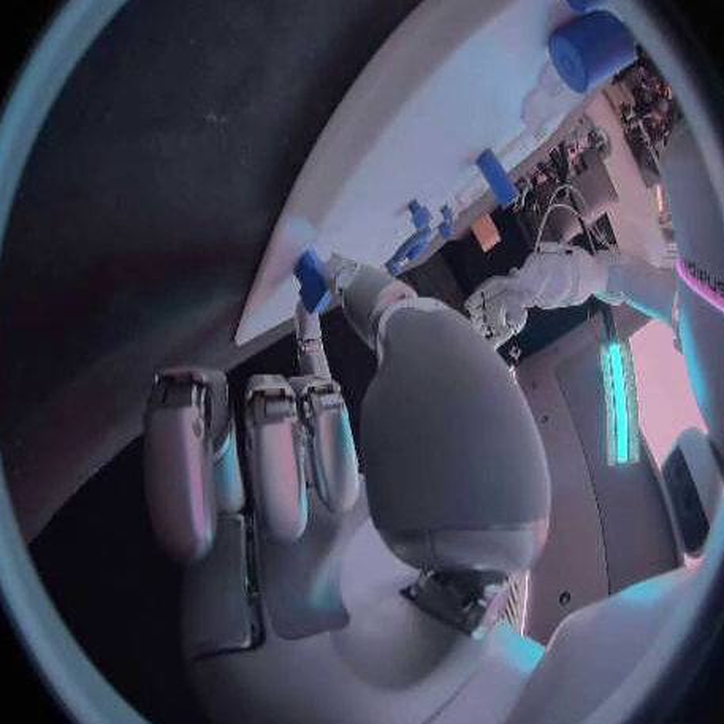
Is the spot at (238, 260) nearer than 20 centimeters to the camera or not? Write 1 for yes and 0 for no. 1
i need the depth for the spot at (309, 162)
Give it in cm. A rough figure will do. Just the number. 7
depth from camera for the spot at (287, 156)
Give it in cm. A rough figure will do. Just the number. 6
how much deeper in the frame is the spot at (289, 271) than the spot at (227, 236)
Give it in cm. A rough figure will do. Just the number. 5
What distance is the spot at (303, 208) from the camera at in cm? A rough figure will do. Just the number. 8
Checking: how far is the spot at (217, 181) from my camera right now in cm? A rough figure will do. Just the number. 5
